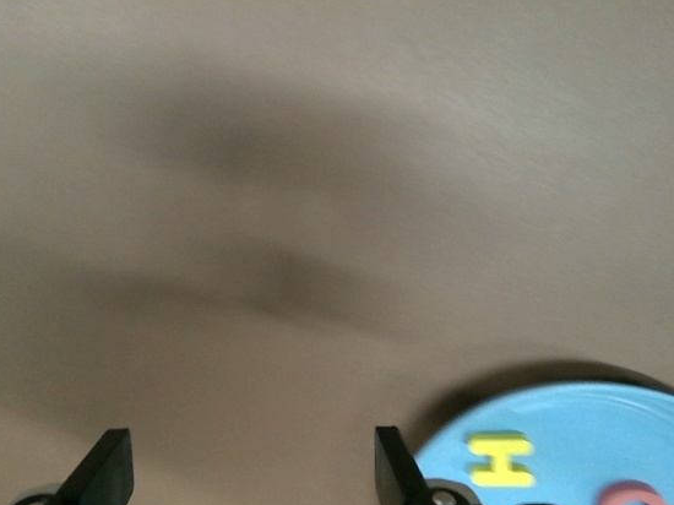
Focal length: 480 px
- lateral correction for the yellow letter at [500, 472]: right
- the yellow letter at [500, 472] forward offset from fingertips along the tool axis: 9 centimeters
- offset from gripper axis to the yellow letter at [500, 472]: right by 13 centimeters and down by 7 centimeters
